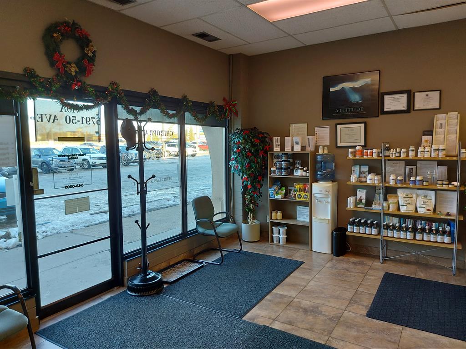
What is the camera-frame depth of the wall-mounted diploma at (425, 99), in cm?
409.0
